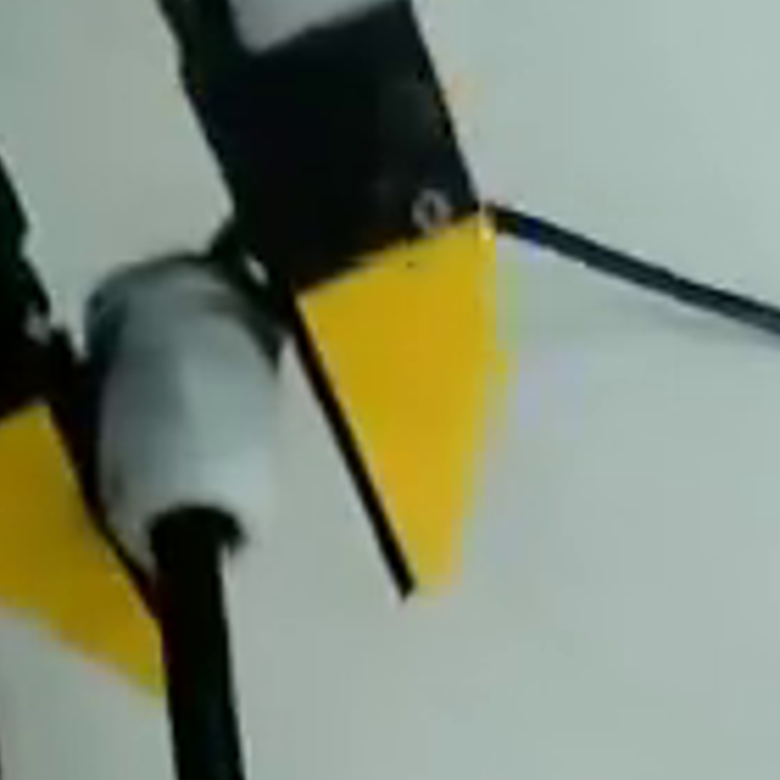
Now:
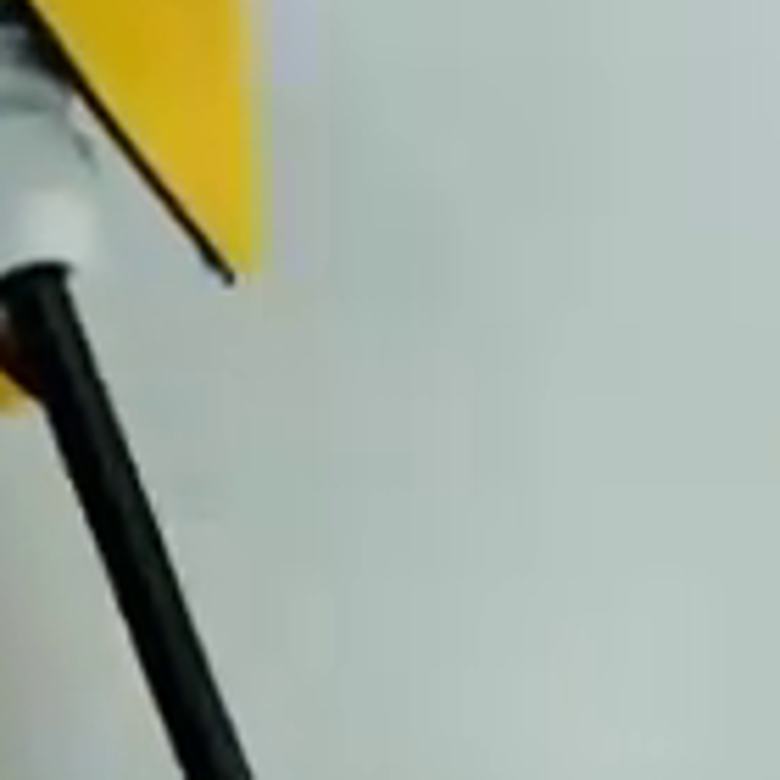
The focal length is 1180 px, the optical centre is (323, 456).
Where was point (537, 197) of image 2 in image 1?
[605, 457]
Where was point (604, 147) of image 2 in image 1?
[672, 415]
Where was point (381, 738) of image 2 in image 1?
out of view
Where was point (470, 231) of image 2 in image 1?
[540, 481]
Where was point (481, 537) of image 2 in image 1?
[510, 775]
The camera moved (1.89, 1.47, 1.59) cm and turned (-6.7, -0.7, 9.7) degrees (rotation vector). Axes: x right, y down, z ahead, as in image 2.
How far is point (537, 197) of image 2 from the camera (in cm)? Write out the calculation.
In image 1: (605, 457)
Lens distortion: too large to triangulate
Depth ≈ 25.7 cm
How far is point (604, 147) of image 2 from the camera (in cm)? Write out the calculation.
In image 1: (672, 415)
Lens distortion: too large to triangulate
Depth ≈ 26.6 cm
